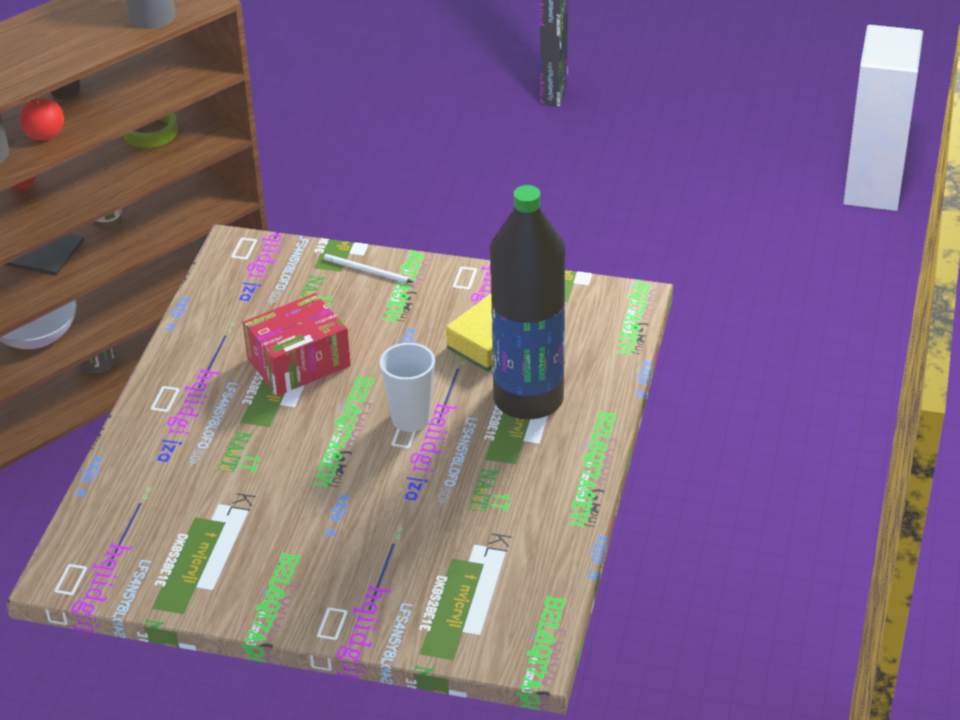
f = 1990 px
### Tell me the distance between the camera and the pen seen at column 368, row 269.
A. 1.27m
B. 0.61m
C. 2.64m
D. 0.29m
C

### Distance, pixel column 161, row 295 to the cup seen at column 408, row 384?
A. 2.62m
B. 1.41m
B

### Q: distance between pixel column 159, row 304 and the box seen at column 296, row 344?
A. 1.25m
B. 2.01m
A

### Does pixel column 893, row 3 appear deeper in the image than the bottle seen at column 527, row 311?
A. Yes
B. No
A

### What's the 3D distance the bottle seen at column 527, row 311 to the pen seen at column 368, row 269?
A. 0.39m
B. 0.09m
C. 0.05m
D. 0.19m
A

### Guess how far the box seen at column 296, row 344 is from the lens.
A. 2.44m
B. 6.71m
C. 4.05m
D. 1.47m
A

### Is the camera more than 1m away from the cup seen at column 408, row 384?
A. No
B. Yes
B

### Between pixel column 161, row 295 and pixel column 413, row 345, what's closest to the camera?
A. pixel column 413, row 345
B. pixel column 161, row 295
A

